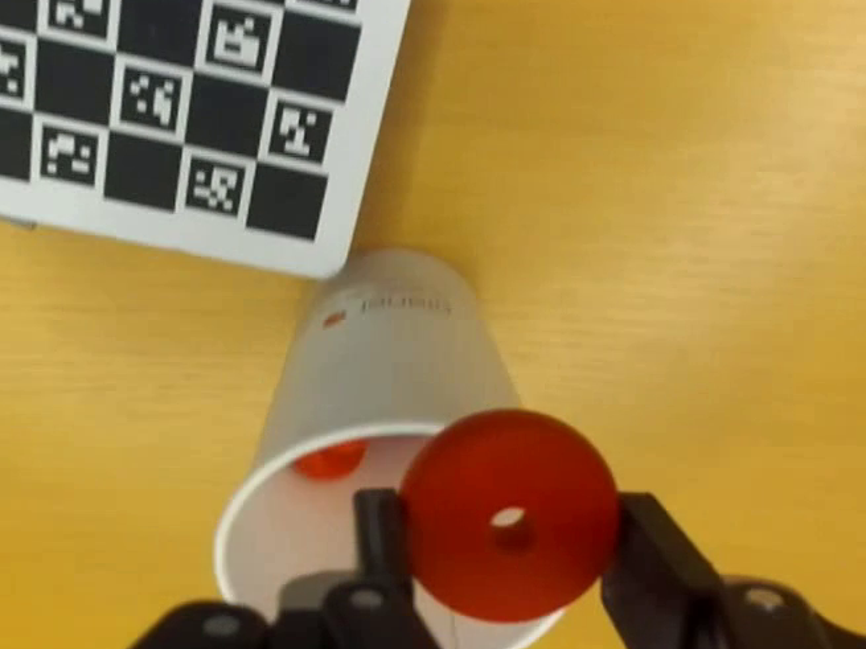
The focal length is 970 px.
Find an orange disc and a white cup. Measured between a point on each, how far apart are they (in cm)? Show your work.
Orange disc: pixel (507, 489), depth: about 16.0 cm
White cup: pixel (395, 366), depth: about 23.0 cm
Offset across the image: about 2.8 cm
Depth offset = 23.0 - 16.0 = 7.0 cm
Distance = sqrt(offset across the image^2 + depth offset^2) = sqrt(2.8^2 + 7.0^2) = 7.5 cm
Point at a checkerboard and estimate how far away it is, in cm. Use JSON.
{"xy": [101, 86], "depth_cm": 25.4}
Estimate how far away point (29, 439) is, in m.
0.353
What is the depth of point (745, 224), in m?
0.295
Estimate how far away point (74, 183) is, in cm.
26.8
